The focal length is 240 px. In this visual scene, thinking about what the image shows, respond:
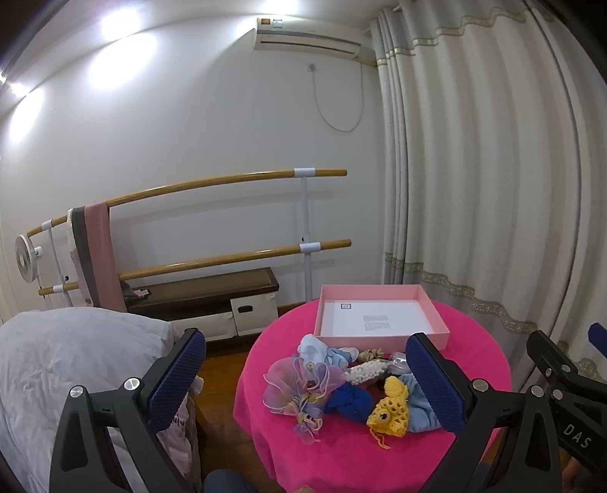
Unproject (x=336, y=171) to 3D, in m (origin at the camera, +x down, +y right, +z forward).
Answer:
(-0.447, 0.191, 1.387)

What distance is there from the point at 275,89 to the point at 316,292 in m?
1.554

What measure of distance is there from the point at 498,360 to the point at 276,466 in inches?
18.99

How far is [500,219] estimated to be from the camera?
0.891m

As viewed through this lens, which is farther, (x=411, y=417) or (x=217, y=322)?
(x=217, y=322)

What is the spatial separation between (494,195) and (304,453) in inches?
50.35

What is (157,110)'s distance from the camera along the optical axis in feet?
3.937

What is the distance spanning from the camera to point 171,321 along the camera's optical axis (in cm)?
123.1

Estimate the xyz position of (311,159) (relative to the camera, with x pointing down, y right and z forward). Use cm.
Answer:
(-61.0, 5.5, 162.6)

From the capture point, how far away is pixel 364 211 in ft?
6.075

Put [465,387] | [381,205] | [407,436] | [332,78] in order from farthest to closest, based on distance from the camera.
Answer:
[381,205]
[332,78]
[407,436]
[465,387]

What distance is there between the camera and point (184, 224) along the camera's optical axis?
145.7 centimetres

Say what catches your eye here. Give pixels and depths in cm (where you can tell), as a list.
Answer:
- pink-purple organza bow (298, 383)
- dark blue scrunchie (348, 400): 30.9 cm
- bright pink cloth (342, 453): 24.3 cm
- yellow crochet fish (389, 408): 27.6 cm
- empty pink shallow box (434, 316): 50.4 cm
- low bench (204, 291): 140.5 cm

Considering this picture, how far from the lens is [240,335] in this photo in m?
1.370

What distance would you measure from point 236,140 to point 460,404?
1.647 metres

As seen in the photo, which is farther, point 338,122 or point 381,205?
point 381,205

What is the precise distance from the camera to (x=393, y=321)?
56.5cm

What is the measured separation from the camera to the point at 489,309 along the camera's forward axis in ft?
3.208
